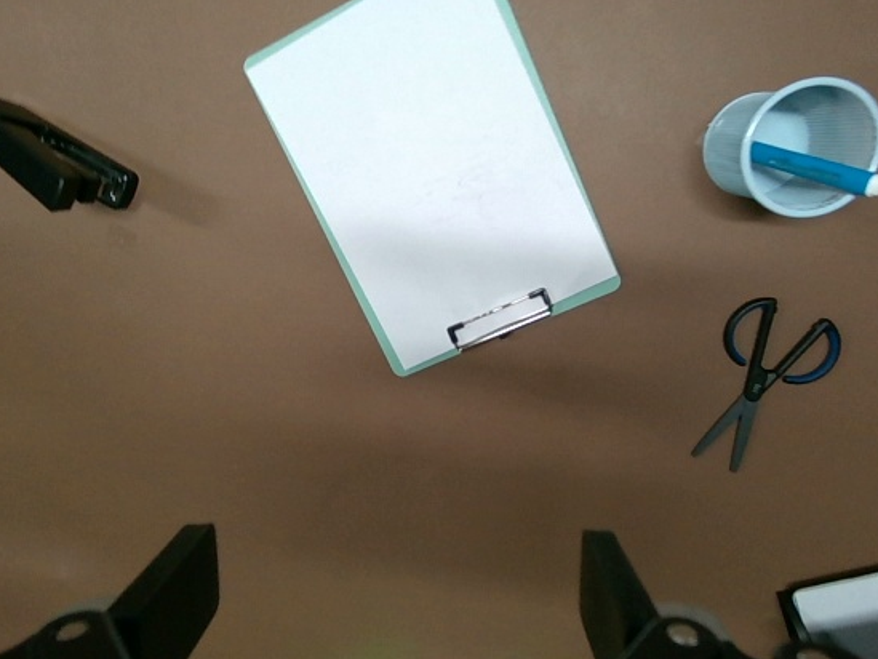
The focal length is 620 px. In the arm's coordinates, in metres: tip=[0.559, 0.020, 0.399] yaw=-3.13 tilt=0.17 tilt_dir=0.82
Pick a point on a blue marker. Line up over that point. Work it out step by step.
Blue marker: at (822, 171)
Going straight down, the gripper lands at: (480, 282)
Offset right in the image ≈ 0.232 m
Offset up in the image ≈ 0.094 m
Image right, in the arm's axes = (cos(yaw), sin(yaw)) = (cos(-3.13), sin(-3.13)) = (-1.000, -0.012)
Image up, in the arm's axes = (-sin(yaw), cos(yaw)) = (0.012, -1.000)
Move = offset right × image right + offset up × image up = 0.232 × (-1.000, -0.012) + 0.094 × (0.012, -1.000) = (-0.231, -0.097) m
Goal = tip + move = (0.559, 0.020) + (-0.231, -0.097) = (0.328, -0.077) m
Distance to move = √((-0.231)² + (-0.097)²) = 0.251 m
Lined up before moving (within 0.02 m)? 0.251 ≥ 0.02, so no
